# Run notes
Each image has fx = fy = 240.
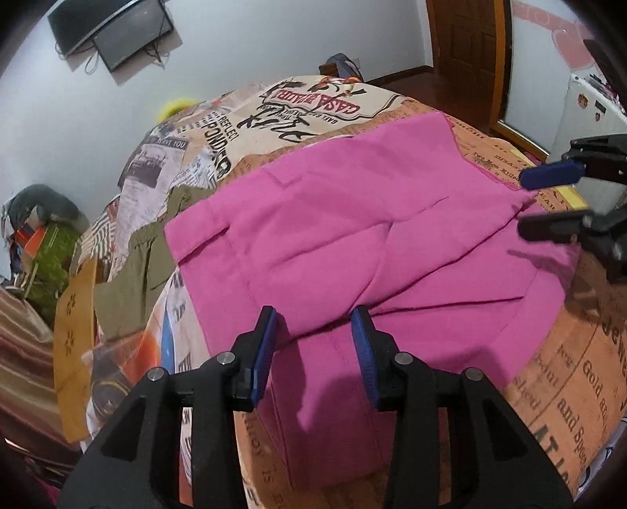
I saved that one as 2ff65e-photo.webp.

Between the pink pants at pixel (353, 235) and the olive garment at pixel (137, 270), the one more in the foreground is the pink pants.
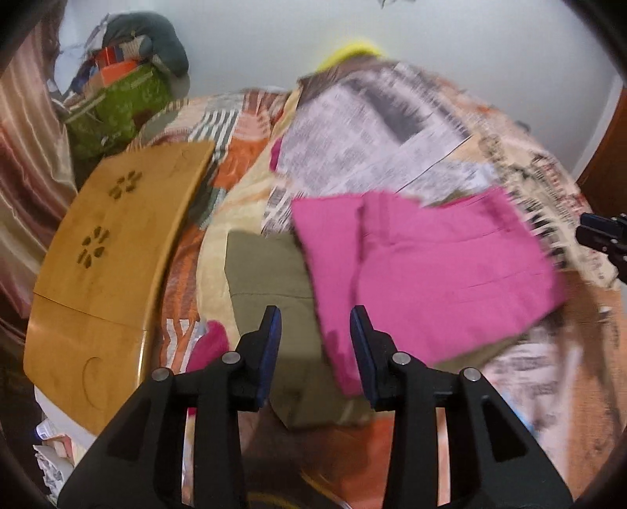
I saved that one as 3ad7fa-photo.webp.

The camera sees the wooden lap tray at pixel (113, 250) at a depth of 0.257 m.
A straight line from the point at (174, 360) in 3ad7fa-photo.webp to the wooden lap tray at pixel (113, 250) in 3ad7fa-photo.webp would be 0.183 m long.
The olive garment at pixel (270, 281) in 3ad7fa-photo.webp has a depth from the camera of 0.193 m.
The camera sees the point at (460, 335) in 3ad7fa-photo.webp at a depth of 0.157 m.
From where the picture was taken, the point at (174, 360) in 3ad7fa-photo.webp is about 0.226 m away.
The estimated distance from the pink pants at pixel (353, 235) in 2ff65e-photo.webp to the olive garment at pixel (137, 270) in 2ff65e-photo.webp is 0.389 m.
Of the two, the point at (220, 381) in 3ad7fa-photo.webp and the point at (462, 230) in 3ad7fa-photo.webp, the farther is the point at (462, 230) in 3ad7fa-photo.webp.
